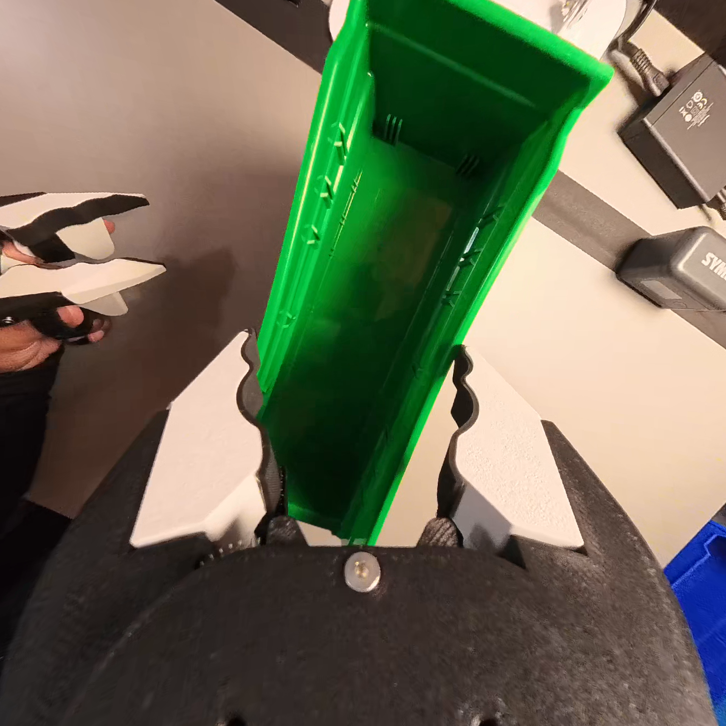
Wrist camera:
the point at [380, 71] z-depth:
5.8 inches
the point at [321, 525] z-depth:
8.9 inches
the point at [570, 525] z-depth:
2.4 inches
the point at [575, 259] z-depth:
12.4 inches
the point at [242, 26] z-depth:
10.6 inches
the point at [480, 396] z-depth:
3.8 inches
